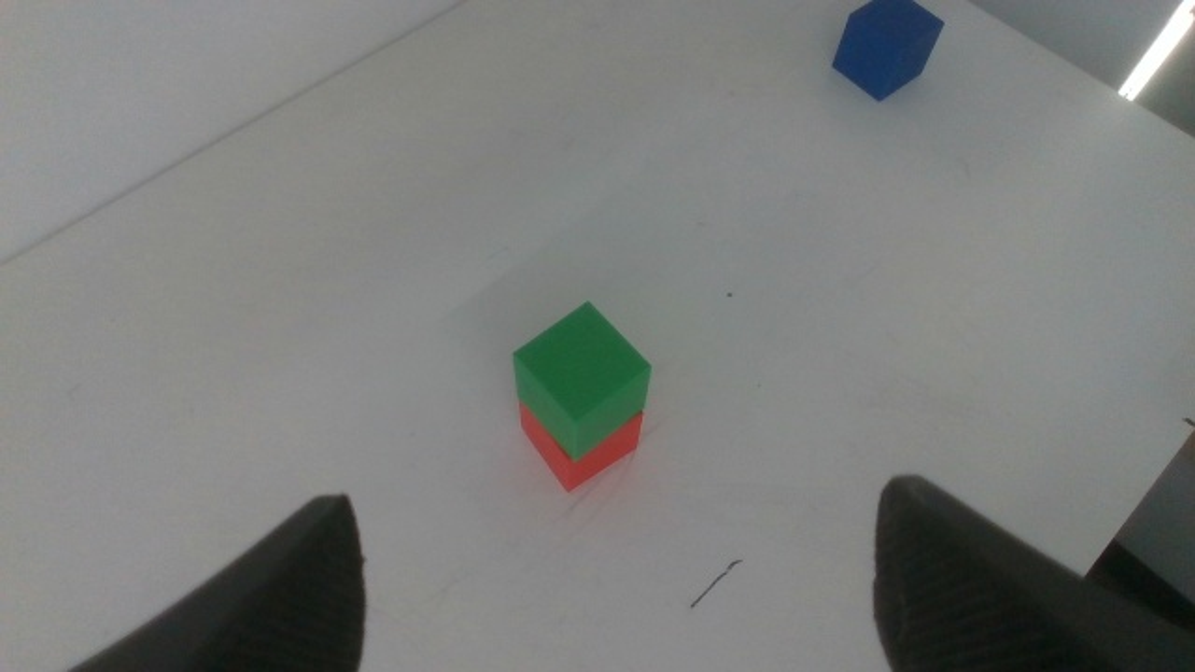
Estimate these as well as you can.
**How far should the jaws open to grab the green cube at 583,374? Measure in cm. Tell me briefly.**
From the image, the width of the green cube at 583,374 is estimated at 6.3 cm.

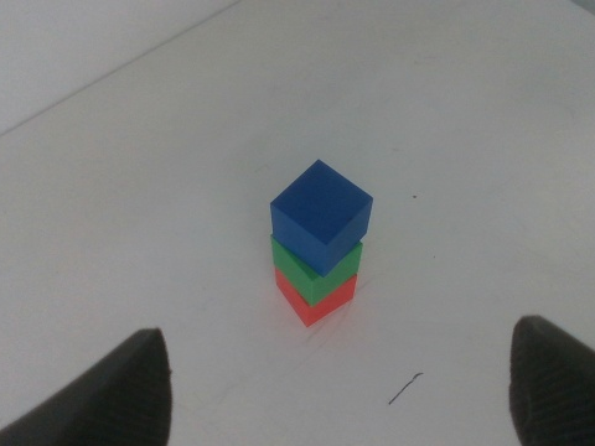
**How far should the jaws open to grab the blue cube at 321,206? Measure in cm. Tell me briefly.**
From the image, the width of the blue cube at 321,206 is estimated at 6.2 cm.

